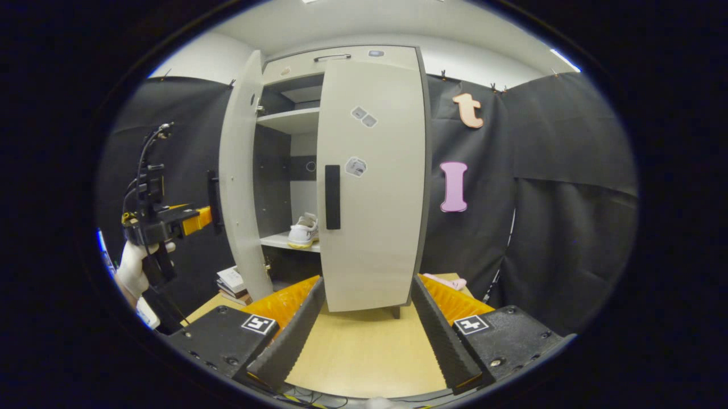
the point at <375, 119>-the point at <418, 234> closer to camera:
The point at <375, 119>
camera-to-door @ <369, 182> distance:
41 cm
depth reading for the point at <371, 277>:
47 cm
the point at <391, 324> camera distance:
52 cm
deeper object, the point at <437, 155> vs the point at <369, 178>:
The point at <437, 155>
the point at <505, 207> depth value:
88 cm
